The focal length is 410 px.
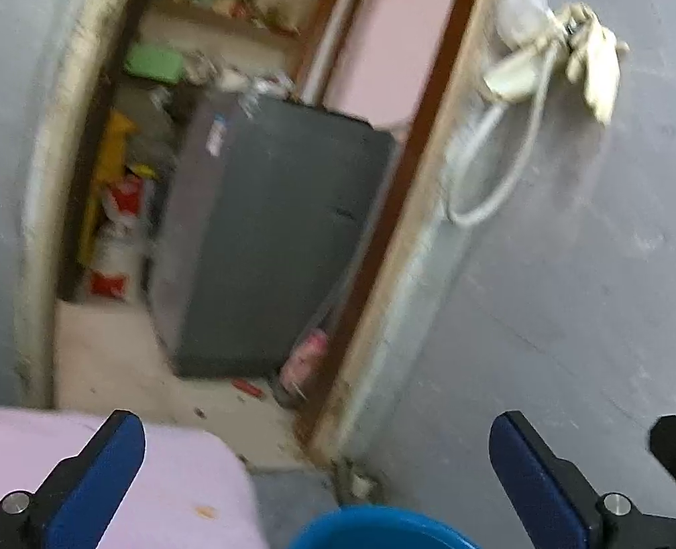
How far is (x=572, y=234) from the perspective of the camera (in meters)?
0.68

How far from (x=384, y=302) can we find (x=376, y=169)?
48.3cm

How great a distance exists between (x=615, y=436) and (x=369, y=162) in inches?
37.83

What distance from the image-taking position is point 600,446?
1.801 ft

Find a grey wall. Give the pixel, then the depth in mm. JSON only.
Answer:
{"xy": [646, 247], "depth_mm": 548}

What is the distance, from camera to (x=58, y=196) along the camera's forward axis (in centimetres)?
53.6

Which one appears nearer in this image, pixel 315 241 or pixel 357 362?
pixel 357 362

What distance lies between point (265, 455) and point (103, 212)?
1.07 metres

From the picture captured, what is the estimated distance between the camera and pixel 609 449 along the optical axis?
0.53 m

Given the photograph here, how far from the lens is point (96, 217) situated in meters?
1.35

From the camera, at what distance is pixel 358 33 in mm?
1576

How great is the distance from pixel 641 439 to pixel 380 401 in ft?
2.12

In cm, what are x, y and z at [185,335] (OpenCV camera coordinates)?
(-43.4, 17.2, 110.9)

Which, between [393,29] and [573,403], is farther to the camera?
[393,29]

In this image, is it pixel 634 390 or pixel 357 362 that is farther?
pixel 357 362

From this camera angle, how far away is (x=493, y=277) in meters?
0.83

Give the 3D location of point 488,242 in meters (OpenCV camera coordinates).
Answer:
(0.328, -0.072, 0.854)

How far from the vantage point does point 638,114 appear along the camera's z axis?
566mm
